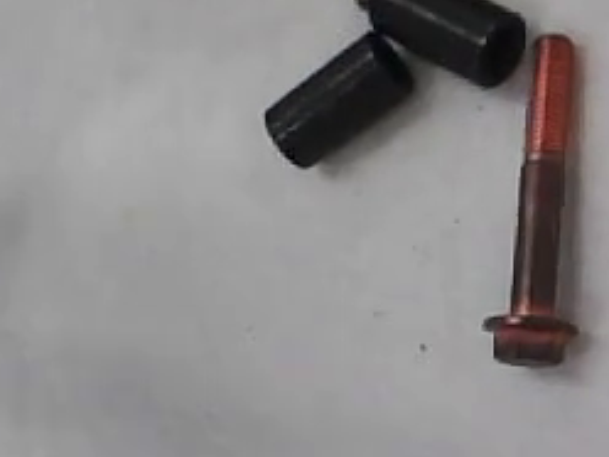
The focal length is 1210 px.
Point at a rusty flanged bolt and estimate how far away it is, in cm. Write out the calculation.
Position in the image: (531, 332)
Opposite edges: (530, 94), (530, 364)
Apparent size = 364 - 94 = 270 px
Actual size ≈ 6.1 cm
Distance = focal length · actual size / apparent size = 1210 · 6.1 / 270 = 27.3 cm
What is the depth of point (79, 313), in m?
0.343
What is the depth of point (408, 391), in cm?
29.1
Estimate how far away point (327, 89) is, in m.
0.287
